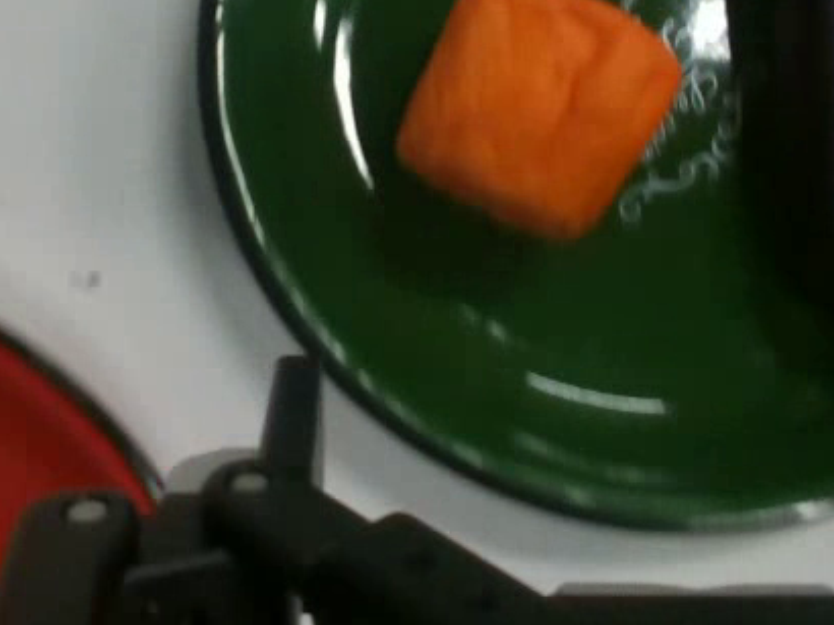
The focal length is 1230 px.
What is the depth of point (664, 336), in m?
0.31
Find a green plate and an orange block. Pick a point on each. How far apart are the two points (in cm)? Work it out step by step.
Green plate: pixel (639, 375), depth ≈ 30.6 cm
Orange block: pixel (544, 92), depth ≈ 26.1 cm
Gap in the image plane ≈ 7.4 cm
Depth gap = 30.6 - 26.1 = 4.5 cm
Straight-line distance = sqrt(gap in the image plane^2 + depth gap^2) = sqrt(7.4^2 + 4.5^2) = 8.7 cm
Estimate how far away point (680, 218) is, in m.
0.31
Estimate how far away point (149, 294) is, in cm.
31.6
